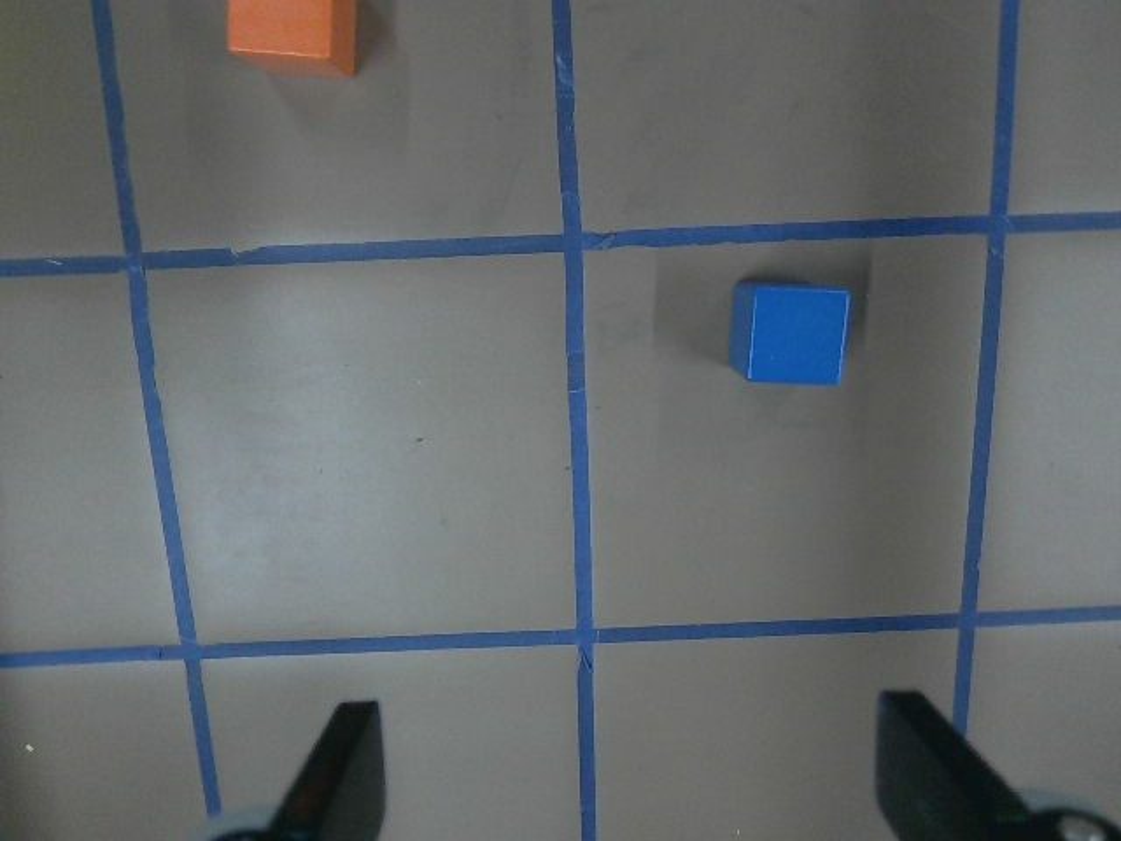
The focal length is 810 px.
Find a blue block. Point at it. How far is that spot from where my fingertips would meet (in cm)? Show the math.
Where the fingertips would meet: at (625, 719), depth ~ 16.0 cm
Blue block: at (789, 328), depth ~ 41.5 cm
Ahead = object depth - fingertip depth = 41.5 - 16.0 = 25.5 cm
Right of the fingertips ~ 10.1 cm
Down from the fingertips ~ -10.4 cm
Distance = sqrt(ahead**2 + right**2 + down**2) = sqrt(25.5**2 + 10.1**2 + (-10.4)**2) = 29.3 cm
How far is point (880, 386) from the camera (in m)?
0.472
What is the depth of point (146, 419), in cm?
47.1
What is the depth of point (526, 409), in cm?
47.4
